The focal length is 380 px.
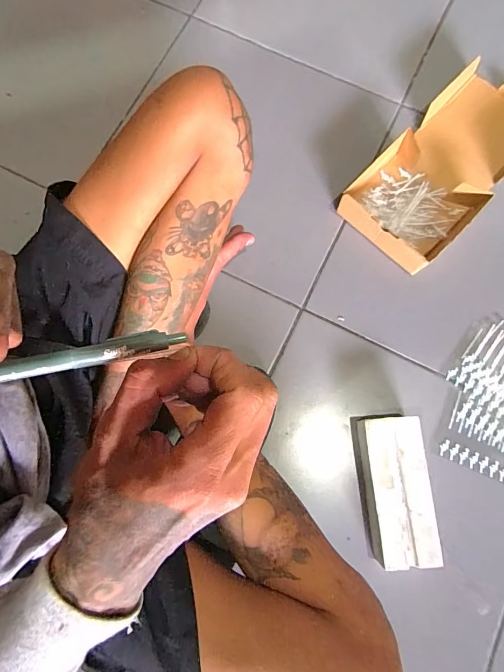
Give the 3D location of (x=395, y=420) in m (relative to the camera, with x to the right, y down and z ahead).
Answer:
(0.186, 0.110, 0.495)

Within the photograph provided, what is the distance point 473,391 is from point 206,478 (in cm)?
50.2

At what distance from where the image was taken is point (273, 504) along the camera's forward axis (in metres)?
0.412

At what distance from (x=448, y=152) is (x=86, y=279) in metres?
0.572

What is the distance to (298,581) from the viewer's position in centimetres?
38.6

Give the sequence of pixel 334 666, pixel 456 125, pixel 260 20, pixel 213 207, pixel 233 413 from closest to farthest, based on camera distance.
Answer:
pixel 233 413 → pixel 334 666 → pixel 213 207 → pixel 456 125 → pixel 260 20

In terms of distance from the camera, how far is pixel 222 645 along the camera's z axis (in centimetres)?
35.4

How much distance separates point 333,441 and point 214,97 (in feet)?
1.448

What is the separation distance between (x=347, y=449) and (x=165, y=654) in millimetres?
308

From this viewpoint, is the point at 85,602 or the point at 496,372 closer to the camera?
the point at 85,602

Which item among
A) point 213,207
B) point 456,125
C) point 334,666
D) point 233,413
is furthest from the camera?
point 456,125

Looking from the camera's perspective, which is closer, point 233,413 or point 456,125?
point 233,413

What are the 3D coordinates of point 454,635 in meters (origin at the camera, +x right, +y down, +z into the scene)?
(0.249, 0.367, 0.468)

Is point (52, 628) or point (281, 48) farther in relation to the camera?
point (281, 48)

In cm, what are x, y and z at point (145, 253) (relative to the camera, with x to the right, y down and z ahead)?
(-11.8, -9.1, 42.2)

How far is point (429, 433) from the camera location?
527 millimetres

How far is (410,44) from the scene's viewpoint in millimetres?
642

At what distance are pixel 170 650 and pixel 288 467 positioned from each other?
23.4 cm

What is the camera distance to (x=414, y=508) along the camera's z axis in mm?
472

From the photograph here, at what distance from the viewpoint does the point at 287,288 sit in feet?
1.890

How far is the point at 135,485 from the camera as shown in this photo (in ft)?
0.561

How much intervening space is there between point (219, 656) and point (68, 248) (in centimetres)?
42.9

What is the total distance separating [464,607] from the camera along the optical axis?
1.563 ft
